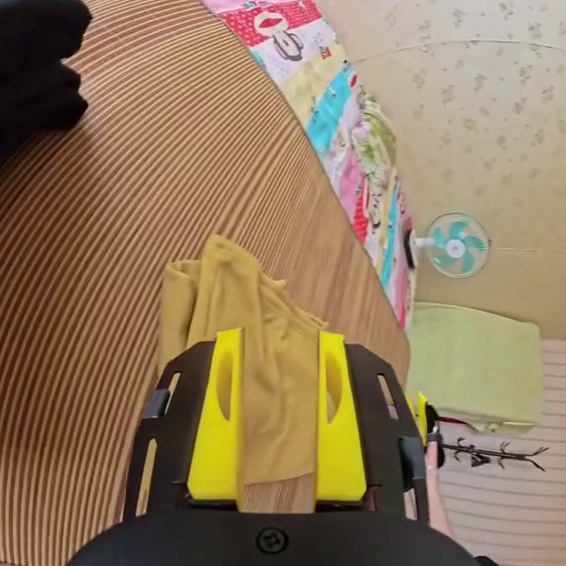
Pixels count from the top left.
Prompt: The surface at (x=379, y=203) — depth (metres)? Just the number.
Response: 1.0

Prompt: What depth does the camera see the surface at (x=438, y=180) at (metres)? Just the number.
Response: 1.2

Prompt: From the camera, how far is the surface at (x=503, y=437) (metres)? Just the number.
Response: 1.5

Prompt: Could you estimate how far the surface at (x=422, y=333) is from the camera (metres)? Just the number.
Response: 2.0

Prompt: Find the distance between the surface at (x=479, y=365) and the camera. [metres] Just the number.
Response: 1.7

